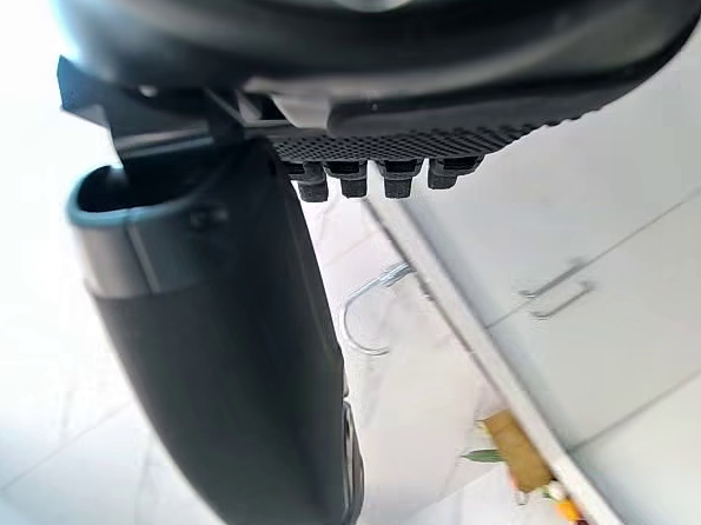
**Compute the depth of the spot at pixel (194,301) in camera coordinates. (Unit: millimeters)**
51

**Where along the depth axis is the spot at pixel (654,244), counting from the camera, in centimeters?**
70.9

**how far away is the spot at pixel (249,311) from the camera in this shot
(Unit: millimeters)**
55

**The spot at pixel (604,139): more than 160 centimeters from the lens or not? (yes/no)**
No.

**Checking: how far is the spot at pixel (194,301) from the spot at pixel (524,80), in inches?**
2.3

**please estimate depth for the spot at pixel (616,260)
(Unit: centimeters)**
71.5

